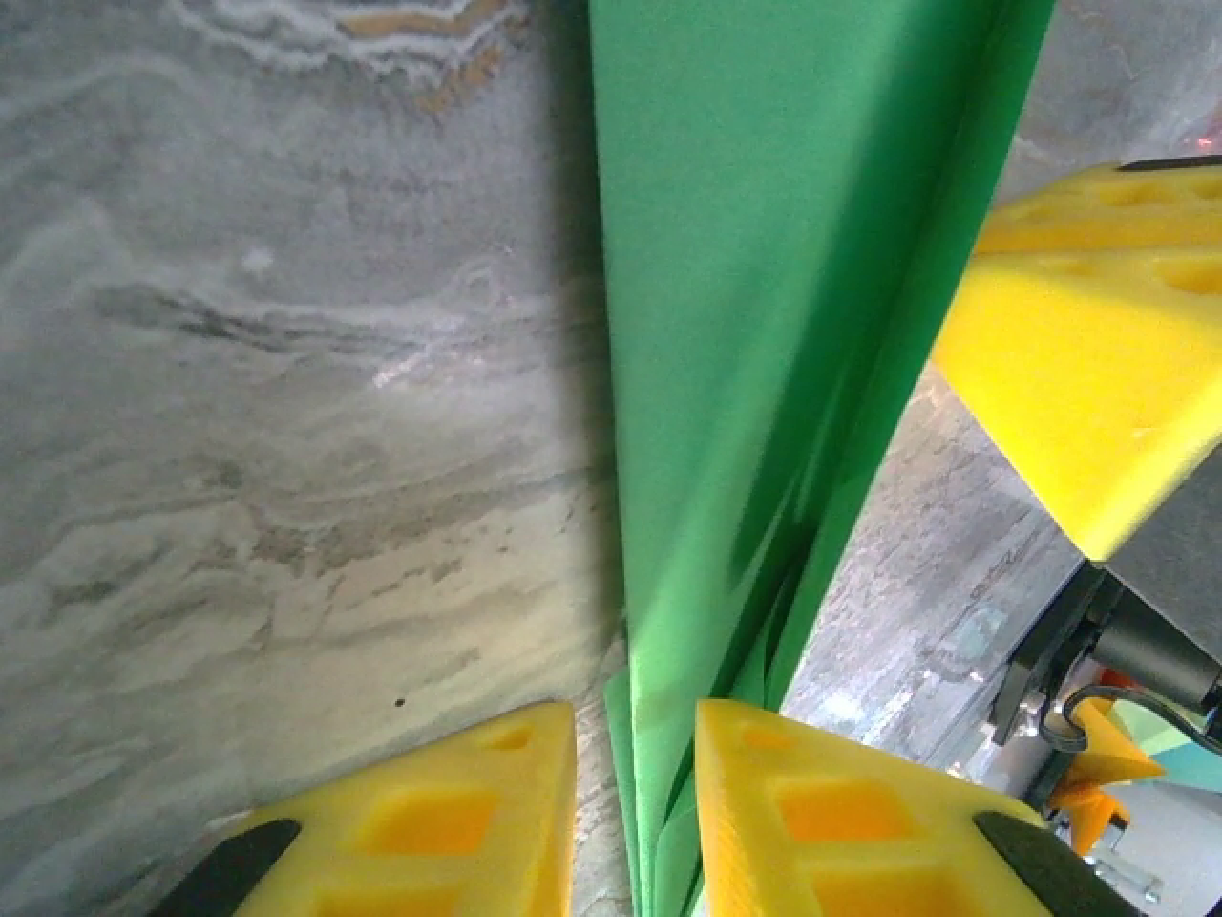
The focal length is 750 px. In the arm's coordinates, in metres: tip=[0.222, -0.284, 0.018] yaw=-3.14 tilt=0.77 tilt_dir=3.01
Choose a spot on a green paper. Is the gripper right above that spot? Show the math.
Green paper: at (799, 153)
Where the gripper would land: (596, 711)
Gap right in the picture ≈ 0.023 m
Gap up in the picture ≈ 0.066 m
Picture right, in the arm's axes = (cos(yaw), sin(yaw)) = (cos(-3.14), sin(-3.14)) = (-1.000, -0.002)
Picture up, in the arm's axes = (-sin(yaw), cos(yaw)) = (0.002, -1.000)
Move = gap right · picture right + gap up · picture up = 0.023 · (-1.000, -0.002) + 0.066 · (0.002, -1.000) = (-0.023, -0.066) m
Goal = tip + move = (0.222, -0.284) + (-0.023, -0.066) = (0.199, -0.350) m
Distance to move = √((-0.023)² + (-0.066)²) = 0.070 m
Lined up (within 0.02 m)? 0.070 ≥ 0.02, so no
